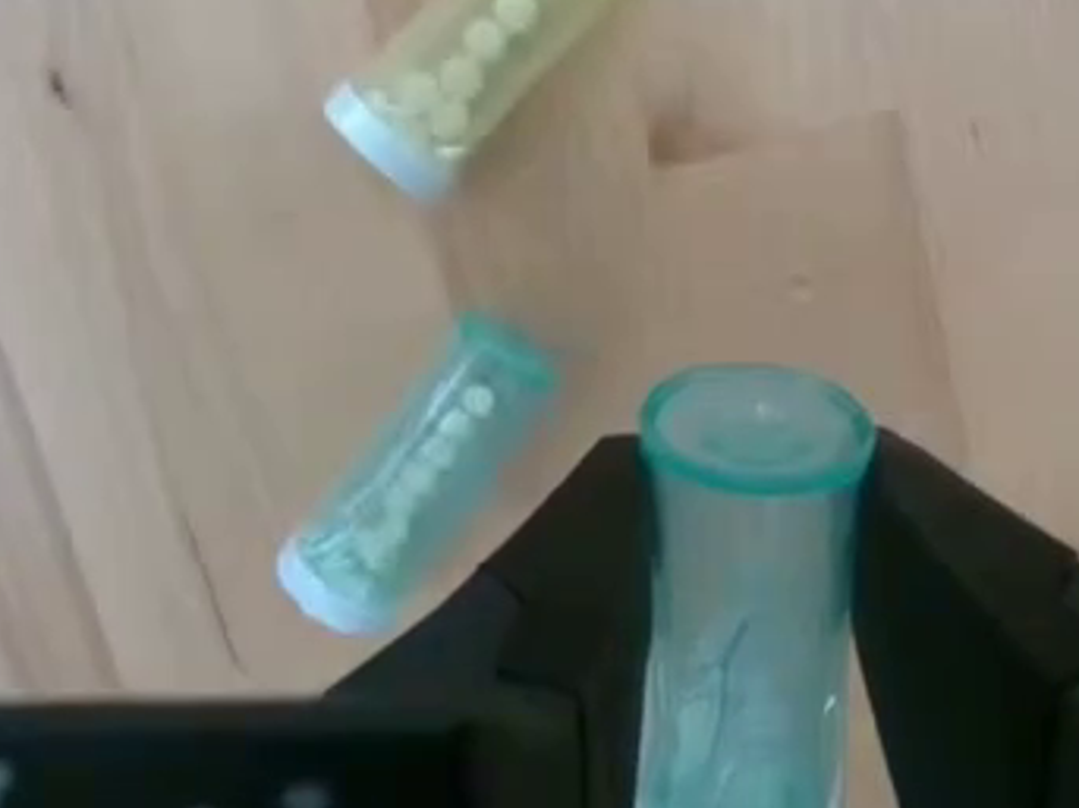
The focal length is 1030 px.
Horizontal direction for moving the yellow vial at <482, 23> to the teal vial at <750, 583>? (left/right)
right
Along the horizontal axis of the image, is the green vial at <413, 479> left or right of the teal vial at <750, 583>?
left
Vertical direction only, in the image: which way is the green vial at <413, 479> from the yellow vial at <482, 23>, up or down?
down
Would the green vial at <413, 479> be narrow enough for fingers opened to 50 mm?
yes
With the teal vial at <750, 583> as the destination, does the green vial at <413, 479> travel closer to the camera or farther from the camera?
closer
Looking at the teal vial at <750, 583>, would the yellow vial at <482, 23> have to come closer to the camera or go farther from it to end up there?
closer
Tell me whether the yellow vial at <482, 23> needs to go down or up in the image to reach the teal vial at <750, 583>.
down
